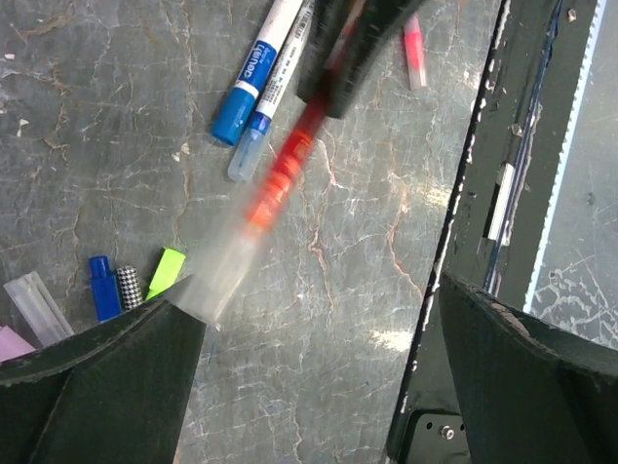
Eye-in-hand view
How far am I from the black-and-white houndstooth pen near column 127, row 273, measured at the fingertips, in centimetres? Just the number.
13.4
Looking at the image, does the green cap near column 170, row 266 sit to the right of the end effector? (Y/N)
N
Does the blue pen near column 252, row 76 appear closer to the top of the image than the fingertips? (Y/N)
Y
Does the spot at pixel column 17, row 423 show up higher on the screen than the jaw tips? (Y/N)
N
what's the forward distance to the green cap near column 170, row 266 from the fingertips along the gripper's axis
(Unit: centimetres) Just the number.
5.5
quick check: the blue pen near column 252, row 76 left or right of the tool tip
left
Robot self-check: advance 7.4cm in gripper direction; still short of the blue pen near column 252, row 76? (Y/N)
Y
